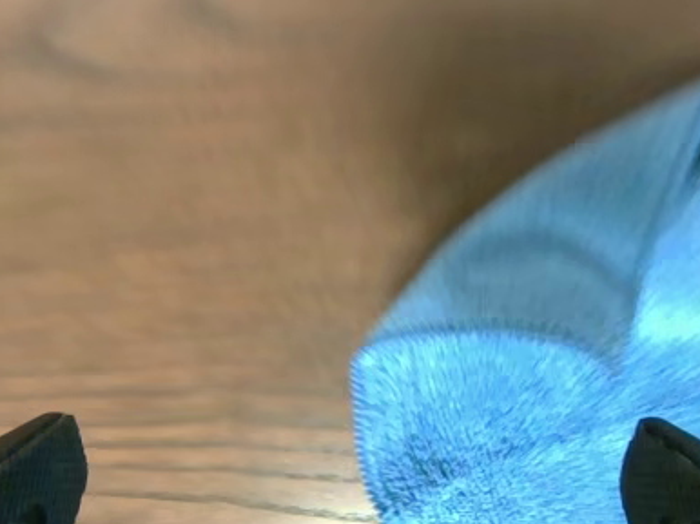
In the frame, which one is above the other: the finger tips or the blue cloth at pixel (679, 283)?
the blue cloth at pixel (679, 283)
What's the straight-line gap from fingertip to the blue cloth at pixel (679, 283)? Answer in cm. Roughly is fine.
approx 15 cm
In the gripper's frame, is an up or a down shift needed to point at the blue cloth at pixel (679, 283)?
down
